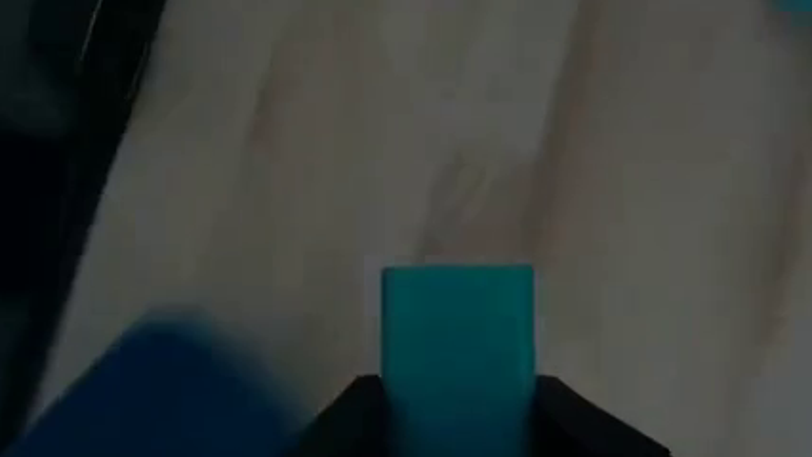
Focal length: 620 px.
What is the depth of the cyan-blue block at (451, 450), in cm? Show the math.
Actual size: about 2.1 cm
Edges: (391, 450), (528, 450)
Size in the image = 528 - 391 = 137 px
Depth = focal length * actual size / size in the image = 620 * 2.1 / 137 = 9.5 cm
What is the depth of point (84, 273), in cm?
28.3
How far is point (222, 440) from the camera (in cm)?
25.5
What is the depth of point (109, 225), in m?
0.285
